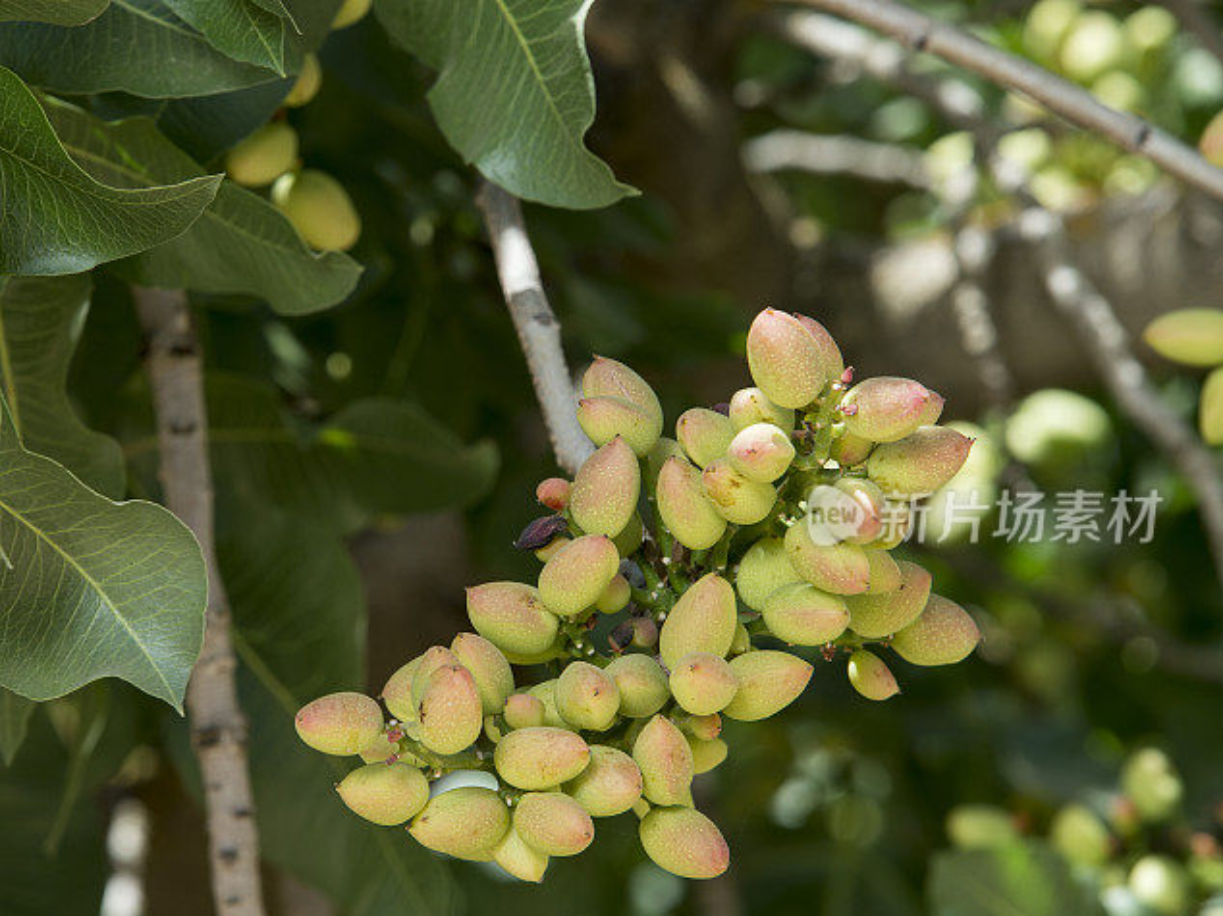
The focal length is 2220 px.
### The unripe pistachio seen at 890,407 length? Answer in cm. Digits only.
2

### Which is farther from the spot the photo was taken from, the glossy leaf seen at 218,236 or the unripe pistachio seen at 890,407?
glossy leaf

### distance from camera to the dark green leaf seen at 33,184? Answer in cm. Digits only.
46

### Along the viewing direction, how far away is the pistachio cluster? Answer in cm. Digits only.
45

